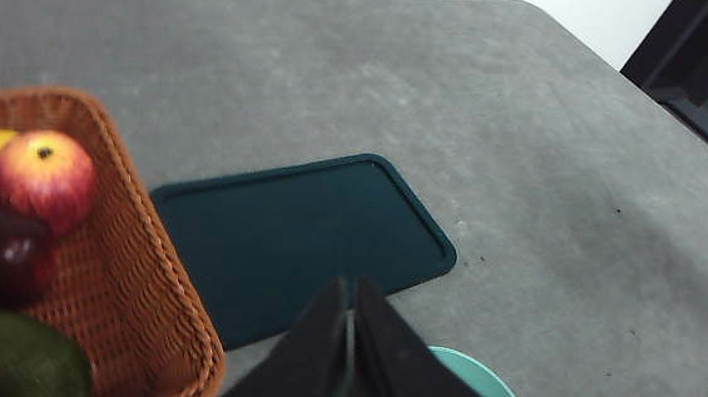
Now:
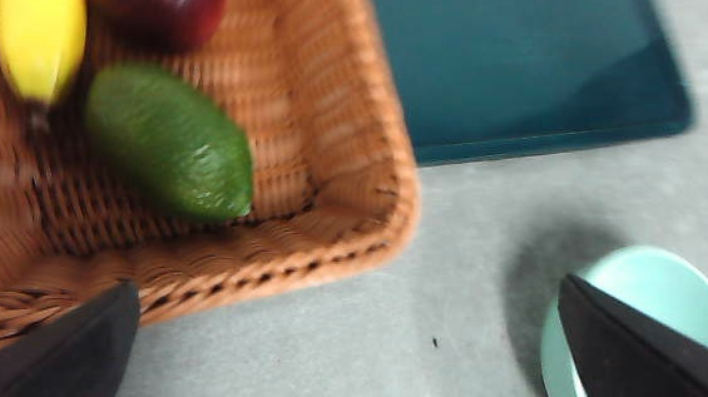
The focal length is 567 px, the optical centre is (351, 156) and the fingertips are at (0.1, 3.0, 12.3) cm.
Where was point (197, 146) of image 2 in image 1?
[36, 357]
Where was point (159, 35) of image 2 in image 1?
[4, 291]
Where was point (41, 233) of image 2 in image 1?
out of view
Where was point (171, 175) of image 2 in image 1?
[15, 384]
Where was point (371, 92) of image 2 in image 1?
[173, 289]
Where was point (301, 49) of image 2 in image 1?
[122, 278]
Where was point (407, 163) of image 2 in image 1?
[208, 330]
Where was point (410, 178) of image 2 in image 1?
[212, 341]
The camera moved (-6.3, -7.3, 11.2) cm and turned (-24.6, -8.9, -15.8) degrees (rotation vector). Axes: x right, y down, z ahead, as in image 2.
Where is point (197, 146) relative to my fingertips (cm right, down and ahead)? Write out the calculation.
Same point in image 1: (36, 357)
Lens distortion: small
Corrected for the turn = (36, 357) rotated by (24.6, 8.9, 15.8) degrees = (143, 31)
Disparity in y = 31 - 146 = -115 px
Pixels from centre = 31 - 156 = -125 px
Depth = (focal length * move down - pixels from centre * move ahead) / disparity = (567 * (-7.3) - (-125) * 11.2) / (-115) = (-4139.1 - (-1400)) / (-115) = -2739.1 / (-115) = 23.8 cm
Right of the camera = (x - centre x) * depth / focal length = (197 - 351) * 23.8 / 567 = -6.5 cm
Down from the camera = (y - centre y) * depth / focal length = (146 - 156) * 23.8 / 567 = -0.4 cm
Offset = (right, down, depth) - fingertips = (-6.5, -0.4, 23.8) - (0.1, 3.0, 12.3) = (-6.6, -3.4, 11.5) cm
If I closed now, would that point be between the fingertips? no
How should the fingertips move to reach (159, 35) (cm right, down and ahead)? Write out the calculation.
Same point in image 1: (4, 291)
Lens distortion: small
Corrected for the turn = (4, 291) rotated by (24.6, 8.9, 15.8) degrees = (120, -38)
Disparity in y = -38 - 35 = -73 px
Pixels from centre = -38 - 156 = -194 px
Depth = (focal length * move down - pixels from centre * move ahead) / disparity = (567 * (-7.3) - (-194) * 11.2) / (-73) = (-4139.1 - (-2172.8)) / (-73) = -1966.3 / (-73) = 26.9 cm
Right of the camera = (x - centre x) * depth / focal length = (159 - 351) * 26.9 / 567 = -9.1 cm
Down from the camera = (y - centre y) * depth / focal length = (35 - 156) * 26.9 / 567 = -5.7 cm
Offset = (right, down, depth) - fingertips = (-9.1, -5.7, 26.9) - (0.1, 3.0, 12.3) = (-9.2, -8.7, 14.6) cm
If I closed now, would that point be between the fingertips? no
